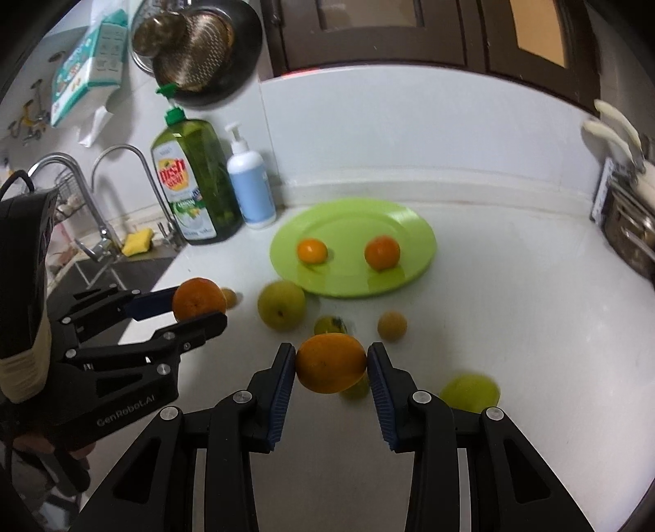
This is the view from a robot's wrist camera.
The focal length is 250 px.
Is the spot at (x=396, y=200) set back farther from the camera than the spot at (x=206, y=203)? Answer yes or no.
Yes.
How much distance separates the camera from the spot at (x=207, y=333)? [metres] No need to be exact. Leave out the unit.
0.15
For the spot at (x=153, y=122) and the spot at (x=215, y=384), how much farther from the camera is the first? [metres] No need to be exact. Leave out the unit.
0.14
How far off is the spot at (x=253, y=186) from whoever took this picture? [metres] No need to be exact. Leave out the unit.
0.37
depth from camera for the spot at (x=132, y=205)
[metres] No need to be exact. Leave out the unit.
0.51
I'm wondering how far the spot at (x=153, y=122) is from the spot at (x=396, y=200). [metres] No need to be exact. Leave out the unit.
0.54
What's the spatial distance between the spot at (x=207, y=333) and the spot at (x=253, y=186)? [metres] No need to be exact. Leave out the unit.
0.29
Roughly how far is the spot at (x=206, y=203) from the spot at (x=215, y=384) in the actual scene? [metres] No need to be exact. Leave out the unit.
0.28
